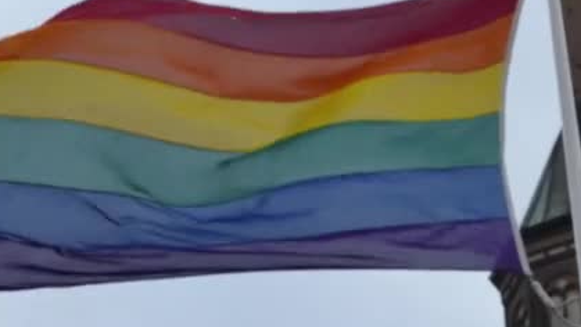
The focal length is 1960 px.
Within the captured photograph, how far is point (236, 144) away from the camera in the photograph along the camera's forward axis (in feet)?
58.8

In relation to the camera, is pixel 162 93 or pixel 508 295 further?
pixel 508 295

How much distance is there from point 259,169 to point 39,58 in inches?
112

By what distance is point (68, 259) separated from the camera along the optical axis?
56.6ft

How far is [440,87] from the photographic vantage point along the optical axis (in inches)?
681

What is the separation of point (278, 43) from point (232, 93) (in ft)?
2.16

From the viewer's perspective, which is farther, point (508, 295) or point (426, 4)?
point (508, 295)

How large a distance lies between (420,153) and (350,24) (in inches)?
72.1

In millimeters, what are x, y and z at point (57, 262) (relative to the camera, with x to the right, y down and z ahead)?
(-2047, 871, 17253)

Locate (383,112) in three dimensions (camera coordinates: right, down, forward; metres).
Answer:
(0.82, -0.45, 17.35)

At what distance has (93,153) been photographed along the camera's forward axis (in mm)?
18341

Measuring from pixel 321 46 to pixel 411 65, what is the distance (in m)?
1.07

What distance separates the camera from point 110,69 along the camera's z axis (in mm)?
18977

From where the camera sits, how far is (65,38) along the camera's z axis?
62.8 feet

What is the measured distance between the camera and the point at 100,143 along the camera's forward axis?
18.4 meters

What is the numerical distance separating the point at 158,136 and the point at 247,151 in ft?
3.31

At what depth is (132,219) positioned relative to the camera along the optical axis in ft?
56.9

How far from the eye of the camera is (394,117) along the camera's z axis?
56.8 feet

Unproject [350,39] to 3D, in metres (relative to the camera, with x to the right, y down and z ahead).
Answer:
(0.55, -1.15, 18.08)

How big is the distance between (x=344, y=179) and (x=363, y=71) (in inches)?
49.8

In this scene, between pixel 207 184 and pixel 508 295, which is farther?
pixel 508 295
